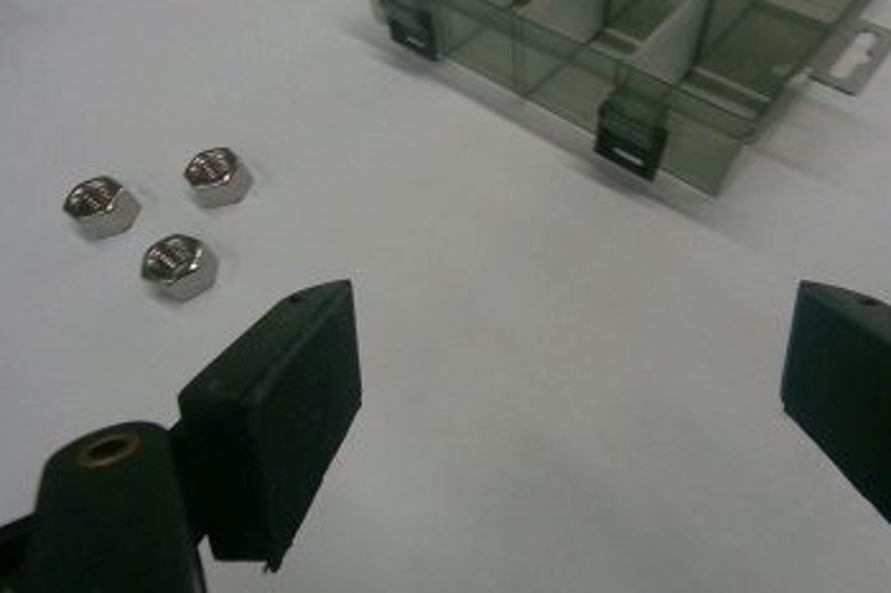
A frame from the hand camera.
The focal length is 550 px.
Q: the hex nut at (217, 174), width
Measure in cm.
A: 2.0 cm
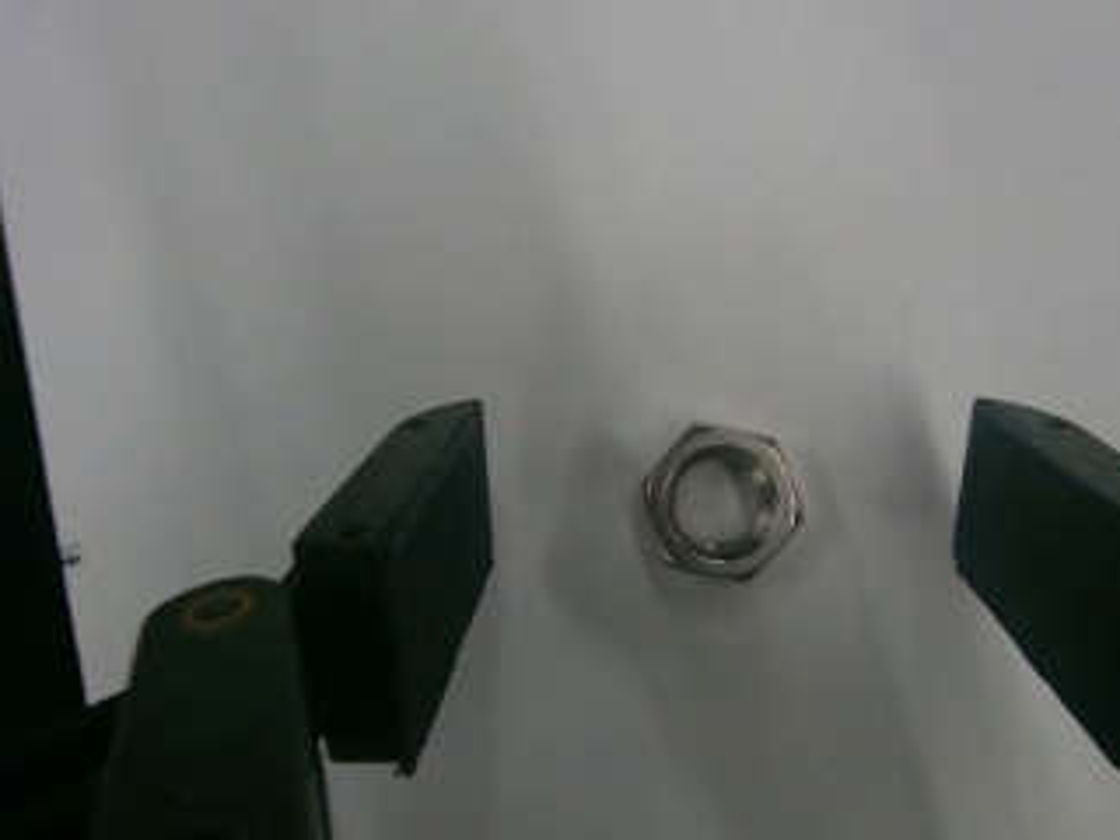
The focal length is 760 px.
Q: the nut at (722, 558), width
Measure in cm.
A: 2.1 cm
